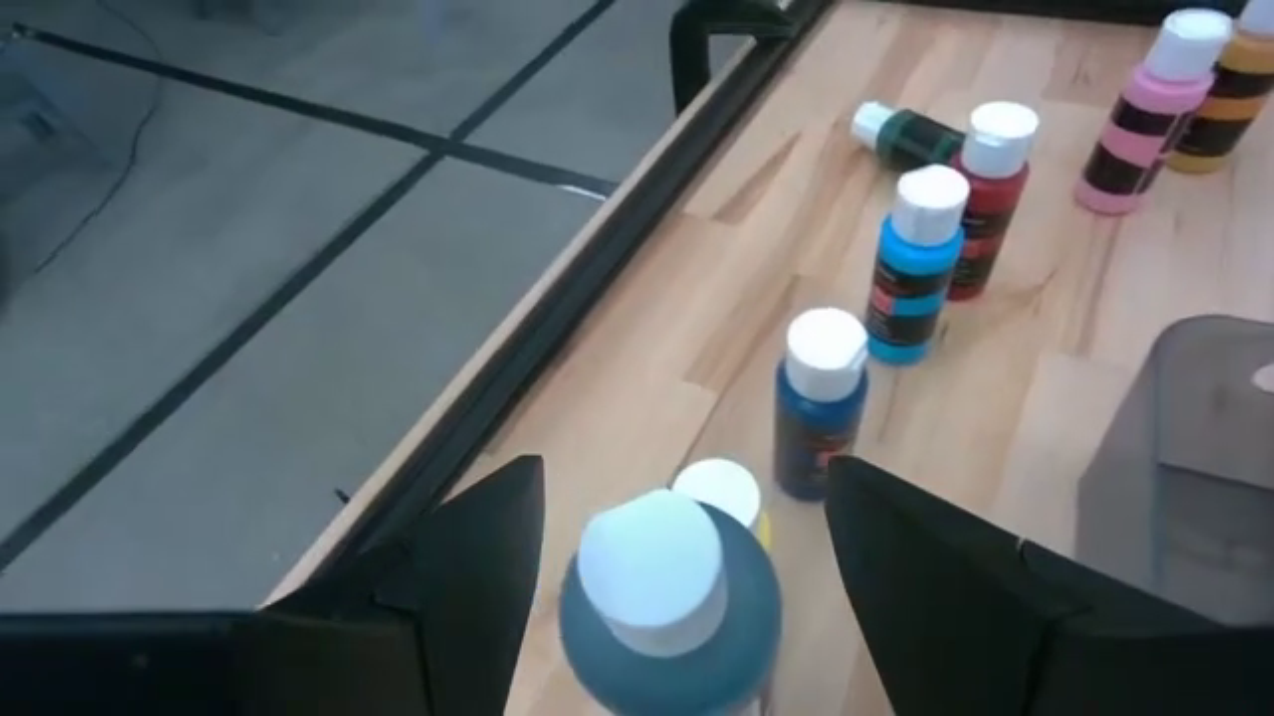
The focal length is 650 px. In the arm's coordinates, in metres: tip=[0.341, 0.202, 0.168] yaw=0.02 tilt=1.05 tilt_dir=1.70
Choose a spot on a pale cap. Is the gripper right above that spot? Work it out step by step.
Pale cap: pixel (667, 607)
Where the gripper would land: (712, 523)
Gap right in the image ≈ -0.009 m
Gap up in the image ≈ -0.015 m
Image right, in the arm's axes = (cos(yaw), sin(yaw)) = (cos(0.02), sin(0.02)) = (1.000, 0.020)
Image up, in the arm's axes = (-sin(yaw), cos(yaw)) = (-0.020, 1.000)
Move = gap right × image right + gap up × image up = -0.009 × (1.000, 0.020) + (-0.015) × (-0.020, 1.000) = (-0.009, -0.015) m
Target = tip + move = (0.341, 0.202) + (-0.009, -0.015) = (0.332, 0.187) m
Length of the move = √((-0.009)² + (-0.015)²) = 0.017 m
Lined up (within 0.02 m)? 0.017 < 0.02, so yes
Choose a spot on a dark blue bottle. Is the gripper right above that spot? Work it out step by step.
Dark blue bottle: pixel (817, 404)
Where the gripper would land: (712, 523)
Gap right in the image ≈ 0.034 m
Gap up in the image ≈ 0.082 m
Image right, in the arm's axes = (cos(yaw), sin(yaw)) = (cos(0.02), sin(0.02)) = (1.000, 0.020)
Image up, in the arm's axes = (-sin(yaw), cos(yaw)) = (-0.020, 1.000)
Move = gap right × image right + gap up × image up = 0.034 × (1.000, 0.020) + 0.082 × (-0.020, 1.000) = (0.032, 0.083) m
Target = tip + move = (0.341, 0.202) + (0.032, 0.083) = (0.373, 0.285) m
Length of the move = √(0.032² + 0.083²) = 0.089 m
Lined up (within 0.02 m)? 0.089 ≥ 0.02, so no
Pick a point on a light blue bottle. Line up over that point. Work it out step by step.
Light blue bottle: pixel (918, 267)
Where the gripper would land: (712, 523)
Gap right in the image ≈ 0.088 m
Gap up in the image ≈ 0.150 m
Image right, in the arm's axes = (cos(yaw), sin(yaw)) = (cos(0.02), sin(0.02)) = (1.000, 0.020)
Image up, in the arm's axes = (-sin(yaw), cos(yaw)) = (-0.020, 1.000)
Move = gap right × image right + gap up × image up = 0.088 × (1.000, 0.020) + 0.150 × (-0.020, 1.000) = (0.085, 0.152) m
Target = tip + move = (0.341, 0.202) + (0.085, 0.152) = (0.426, 0.354) m
Length of the move = √(0.085² + 0.152²) = 0.174 m
Lined up before moving (within 0.02 m)? 0.174 ≥ 0.02, so no
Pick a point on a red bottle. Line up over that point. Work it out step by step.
Red bottle: pixel (990, 176)
Where the gripper would land: (712, 523)
Gap right in the image ≈ 0.128 m
Gap up in the image ≈ 0.190 m
Image right, in the arm's axes = (cos(yaw), sin(yaw)) = (cos(0.02), sin(0.02)) = (1.000, 0.020)
Image up, in the arm's axes = (-sin(yaw), cos(yaw)) = (-0.020, 1.000)
Move = gap right × image right + gap up × image up = 0.128 × (1.000, 0.020) + 0.190 × (-0.020, 1.000) = (0.124, 0.193) m
Target = tip + move = (0.341, 0.202) + (0.124, 0.193) = (0.465, 0.395) m
Length of the move = √(0.124² + 0.193²) = 0.229 m
Lined up before moving (within 0.02 m)? 0.229 ≥ 0.02, so no
